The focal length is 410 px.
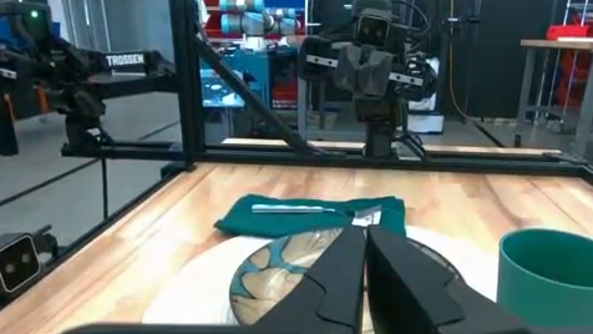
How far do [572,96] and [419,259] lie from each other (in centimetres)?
477.2

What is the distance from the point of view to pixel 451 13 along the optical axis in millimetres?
4323

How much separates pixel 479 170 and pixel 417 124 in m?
3.518

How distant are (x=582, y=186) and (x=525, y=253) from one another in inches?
19.63

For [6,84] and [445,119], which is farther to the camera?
[445,119]

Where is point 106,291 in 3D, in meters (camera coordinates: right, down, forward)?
(-0.187, 0.123, 0.408)

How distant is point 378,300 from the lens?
8.7 centimetres

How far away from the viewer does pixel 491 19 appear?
4210mm

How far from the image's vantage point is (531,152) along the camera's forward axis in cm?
78.5

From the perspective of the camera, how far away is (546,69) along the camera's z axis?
3.939 m

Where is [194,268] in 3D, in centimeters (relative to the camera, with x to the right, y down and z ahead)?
(-10.8, 10.9, 43.8)

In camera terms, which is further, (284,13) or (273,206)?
(284,13)

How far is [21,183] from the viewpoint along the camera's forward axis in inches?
117.72

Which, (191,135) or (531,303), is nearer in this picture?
(531,303)

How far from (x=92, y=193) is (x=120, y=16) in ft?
9.014

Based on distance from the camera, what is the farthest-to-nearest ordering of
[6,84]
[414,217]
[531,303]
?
[6,84]
[414,217]
[531,303]

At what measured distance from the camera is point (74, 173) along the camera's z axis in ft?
10.527

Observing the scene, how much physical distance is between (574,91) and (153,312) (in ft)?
15.415

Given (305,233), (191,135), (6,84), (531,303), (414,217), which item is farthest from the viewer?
(191,135)

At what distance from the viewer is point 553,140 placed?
3.639 meters

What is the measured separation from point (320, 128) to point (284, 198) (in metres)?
2.428

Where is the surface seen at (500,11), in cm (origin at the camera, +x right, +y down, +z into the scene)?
(218.6, -166.4, 418.0)

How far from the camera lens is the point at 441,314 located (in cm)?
5.9
